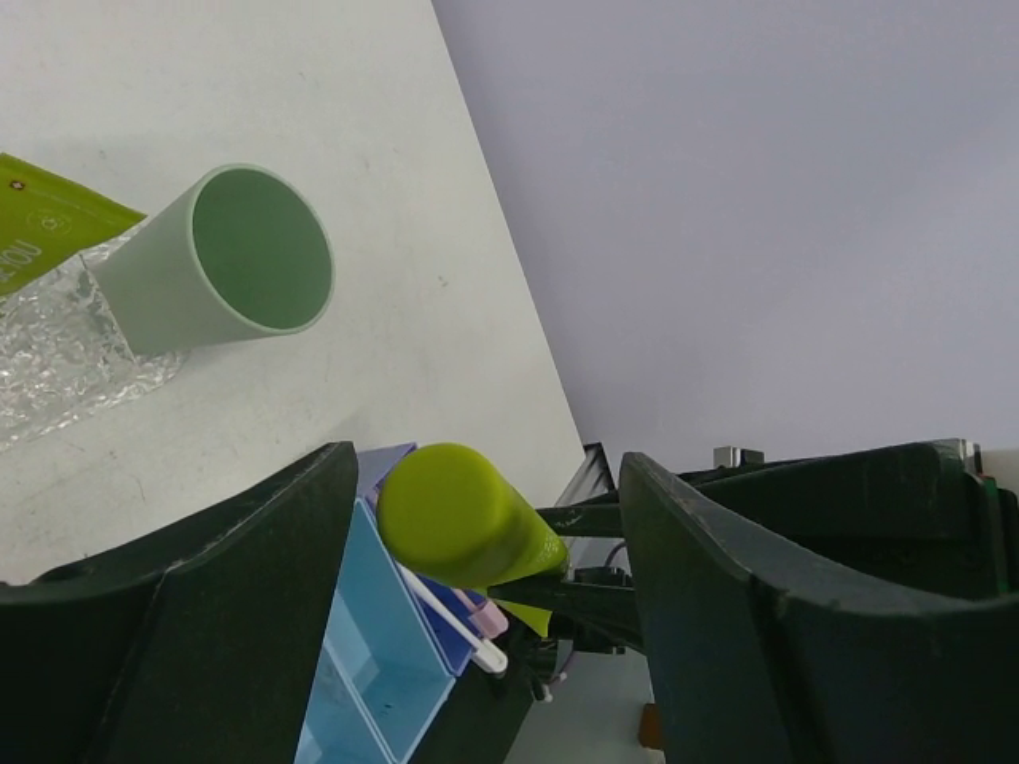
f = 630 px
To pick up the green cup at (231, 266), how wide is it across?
About 7.2 centimetres
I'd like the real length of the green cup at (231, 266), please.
About 12.3 centimetres
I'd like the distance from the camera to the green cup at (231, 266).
About 37.8 centimetres
